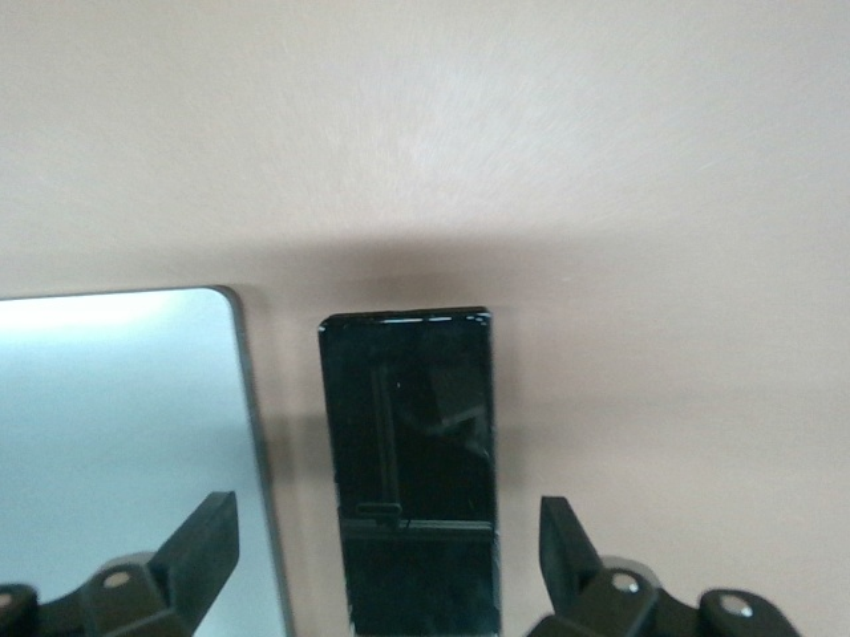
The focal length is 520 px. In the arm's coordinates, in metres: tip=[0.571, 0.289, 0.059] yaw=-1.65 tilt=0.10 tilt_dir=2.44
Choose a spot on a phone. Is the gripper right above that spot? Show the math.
Phone: at (412, 465)
Spot straight below the gripper: (407, 441)
Offset right in the image ≈ 0.002 m
Offset up in the image ≈ -0.011 m
Image right, in the arm's axes = (cos(yaw), sin(yaw)) = (cos(-1.65), sin(-1.65)) = (-0.079, -0.997)
Image up, in the arm's axes = (-sin(yaw), cos(yaw)) = (0.997, -0.079)
Move = offset right × image right + offset up × image up = 0.002 × (-0.079, -0.997) + (-0.011) × (0.997, -0.079) = (-0.011, -0.001) m
Target = tip + move = (0.571, 0.289) + (-0.011, -0.001) = (0.560, 0.288) m
Distance to move = √((-0.011)² + (-0.001)²) = 0.011 m
Lined up (within 0.02 m)? 0.011 < 0.02, so yes
